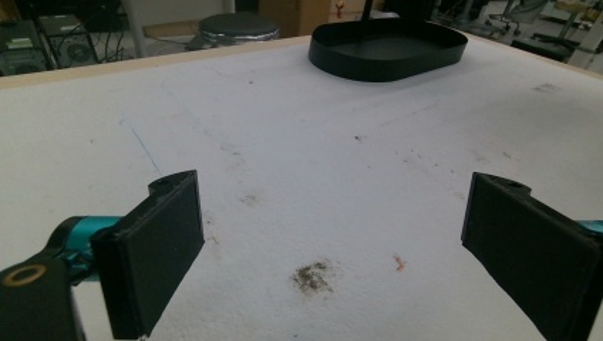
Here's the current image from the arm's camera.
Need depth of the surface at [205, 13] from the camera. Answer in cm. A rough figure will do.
183
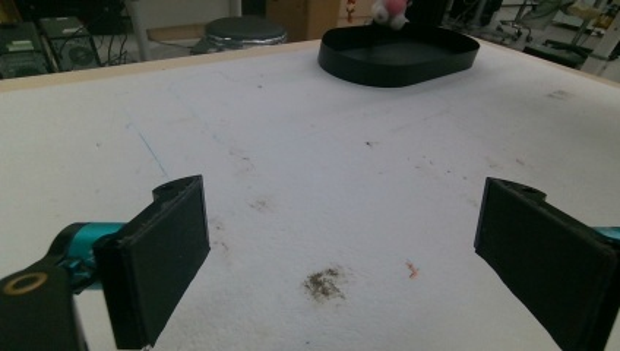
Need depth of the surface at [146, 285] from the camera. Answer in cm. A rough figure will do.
6
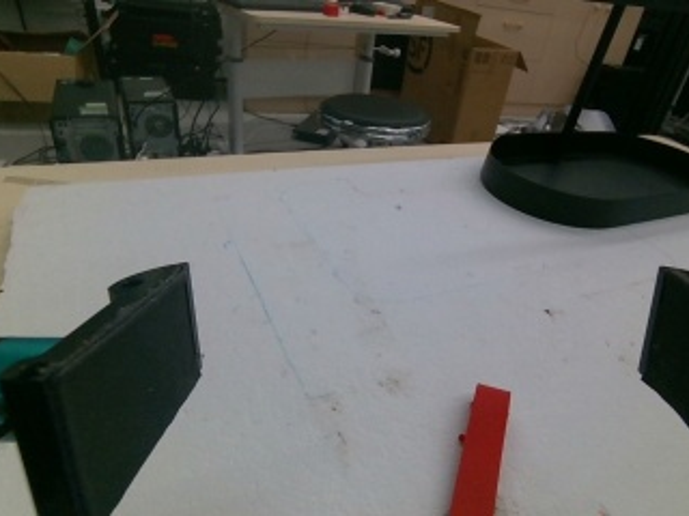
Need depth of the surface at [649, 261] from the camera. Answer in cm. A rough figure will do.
37
